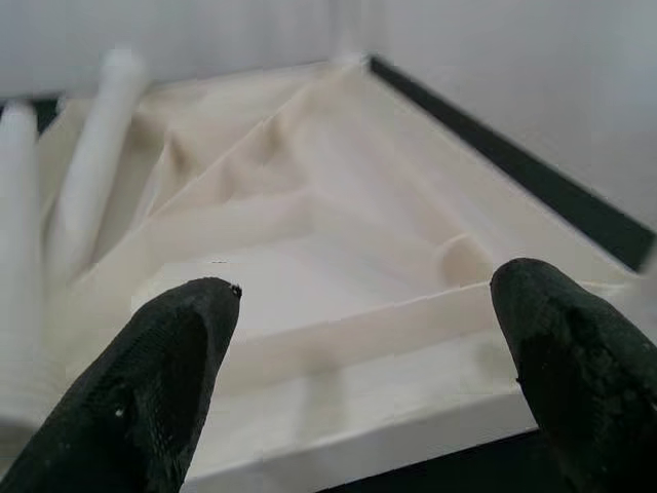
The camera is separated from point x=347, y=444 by 5.2 in.
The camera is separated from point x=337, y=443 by 5.1 in.
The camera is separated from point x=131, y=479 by 2.4 in.
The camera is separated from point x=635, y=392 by 2.3 in.
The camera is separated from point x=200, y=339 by 3.1 in.
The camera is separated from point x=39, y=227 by 9.5 in.
